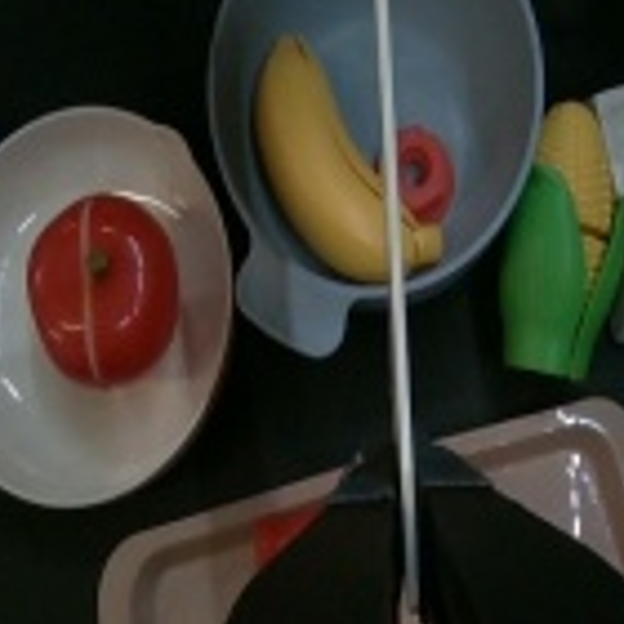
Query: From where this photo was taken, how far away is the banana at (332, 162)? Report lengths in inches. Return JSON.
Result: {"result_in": 10.6}
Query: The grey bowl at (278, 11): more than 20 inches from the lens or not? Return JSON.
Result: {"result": false}
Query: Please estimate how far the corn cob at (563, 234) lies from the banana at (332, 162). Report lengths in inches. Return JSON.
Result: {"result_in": 3.5}
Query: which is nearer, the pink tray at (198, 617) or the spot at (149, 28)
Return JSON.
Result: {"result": "pink tray at (198, 617)"}
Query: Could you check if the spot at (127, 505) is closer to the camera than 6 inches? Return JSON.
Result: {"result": false}
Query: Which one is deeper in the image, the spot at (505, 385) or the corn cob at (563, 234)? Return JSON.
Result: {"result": "spot at (505, 385)"}
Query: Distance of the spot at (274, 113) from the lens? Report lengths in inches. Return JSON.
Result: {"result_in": 11.0}
